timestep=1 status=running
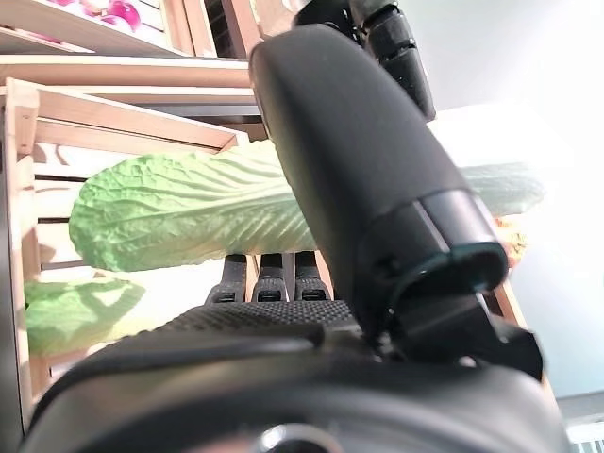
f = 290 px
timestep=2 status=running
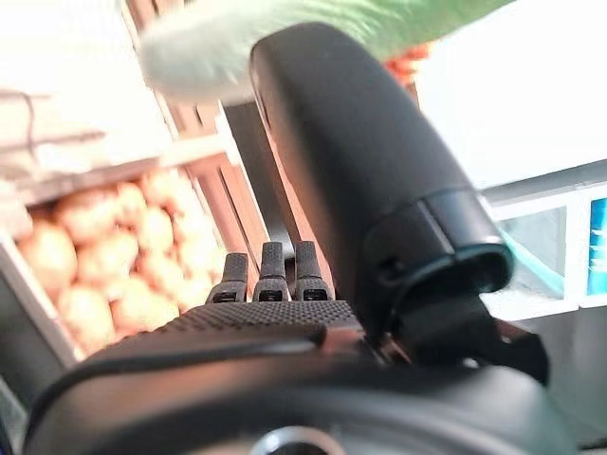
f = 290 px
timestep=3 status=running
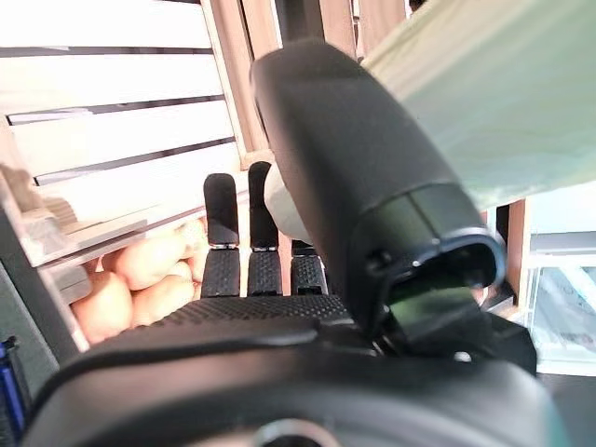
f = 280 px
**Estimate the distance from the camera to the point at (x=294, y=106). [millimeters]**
73

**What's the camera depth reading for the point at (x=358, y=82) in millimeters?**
70

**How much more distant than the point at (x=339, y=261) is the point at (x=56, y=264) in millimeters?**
200

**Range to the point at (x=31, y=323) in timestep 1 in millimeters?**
338

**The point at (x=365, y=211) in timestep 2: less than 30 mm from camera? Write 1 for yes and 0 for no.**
0

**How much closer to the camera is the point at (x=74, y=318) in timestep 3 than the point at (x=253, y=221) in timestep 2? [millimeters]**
298

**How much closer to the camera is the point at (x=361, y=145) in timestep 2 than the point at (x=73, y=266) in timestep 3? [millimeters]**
211

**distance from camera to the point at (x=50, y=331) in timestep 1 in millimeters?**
348

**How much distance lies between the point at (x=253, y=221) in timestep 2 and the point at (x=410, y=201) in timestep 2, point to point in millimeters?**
534

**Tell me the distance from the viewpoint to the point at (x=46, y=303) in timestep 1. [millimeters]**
355

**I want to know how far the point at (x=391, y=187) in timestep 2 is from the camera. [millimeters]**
57

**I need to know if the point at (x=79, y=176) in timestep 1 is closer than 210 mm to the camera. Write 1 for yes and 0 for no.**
0

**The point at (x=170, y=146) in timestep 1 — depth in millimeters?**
582

